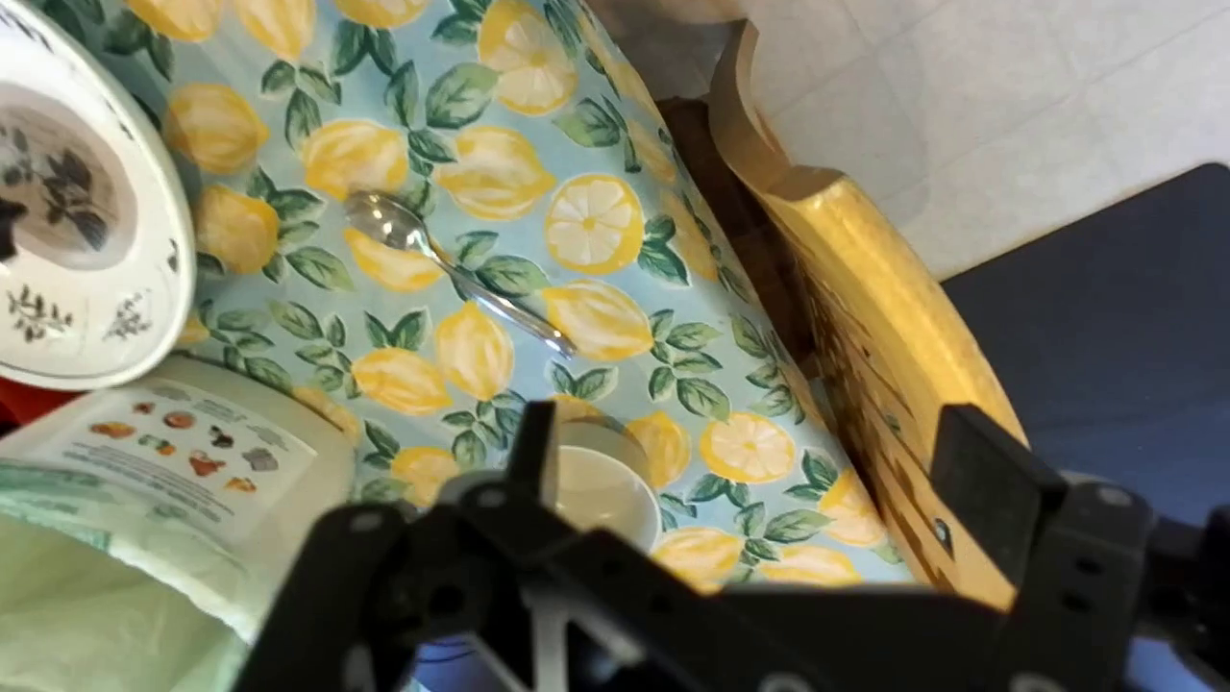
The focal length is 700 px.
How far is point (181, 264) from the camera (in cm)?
55.2
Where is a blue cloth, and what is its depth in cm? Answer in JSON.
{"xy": [383, 316], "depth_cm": 59.3}
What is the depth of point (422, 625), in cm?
11.3
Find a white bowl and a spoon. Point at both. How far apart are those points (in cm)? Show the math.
White bowl: pixel (158, 220), depth ≈ 57.6 cm
Spoon: pixel (478, 292), depth ≈ 56.4 cm
Gap in the image plane ≈ 27.1 cm
Depth gap = 57.6 − 56.4 = 1.2 cm
Straight-line distance = √(gap in the image plane² + depth gap²) = √(27.1² + 1.2²) = 27.1 cm
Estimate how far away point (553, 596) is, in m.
0.090
